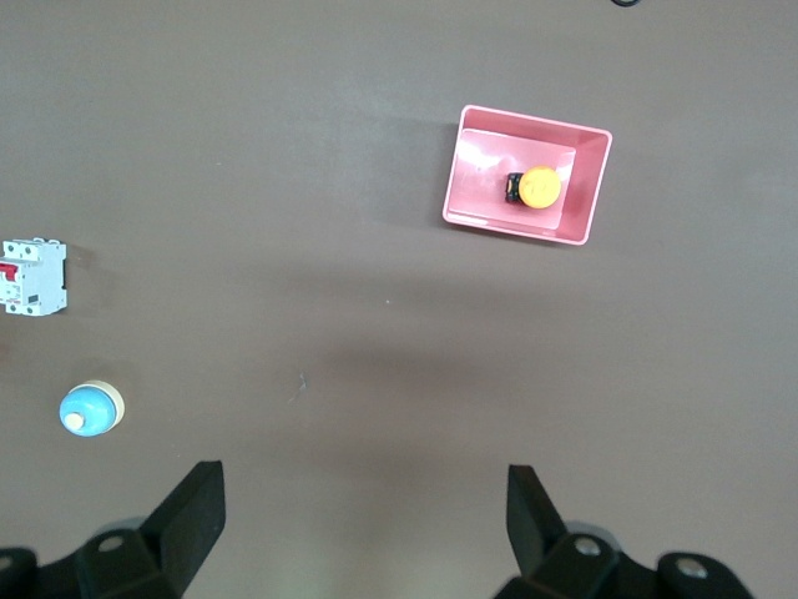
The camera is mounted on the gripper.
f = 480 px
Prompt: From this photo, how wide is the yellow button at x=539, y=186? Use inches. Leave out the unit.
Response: 1.6

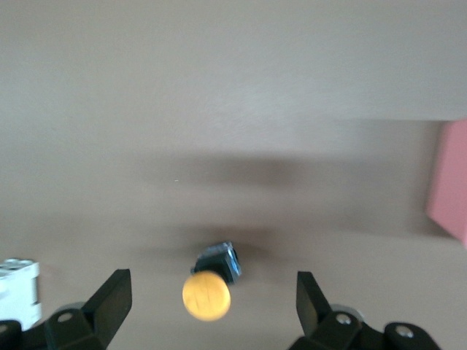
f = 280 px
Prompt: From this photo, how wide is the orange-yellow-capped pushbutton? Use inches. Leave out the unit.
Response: 1.5

